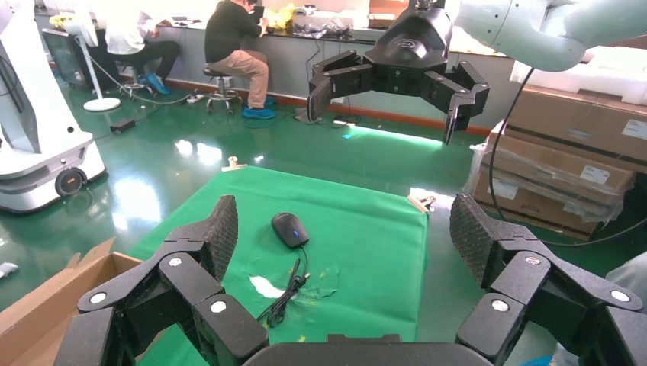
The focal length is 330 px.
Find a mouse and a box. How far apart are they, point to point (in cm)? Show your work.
Mouse: pixel (291, 232), depth ≈ 71.6 cm
Box: pixel (587, 125), depth ≈ 157.9 cm
Difference across the image ≈ 139.0 cm
Depth difference = 157.9 − 71.6 = 86.3 cm
Total distance = √(difference across the image² + depth difference²) = √(139.0² + 86.3²) = 163.6 cm
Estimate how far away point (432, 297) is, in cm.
162.7
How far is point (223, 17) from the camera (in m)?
2.958
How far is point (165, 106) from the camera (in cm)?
353.8
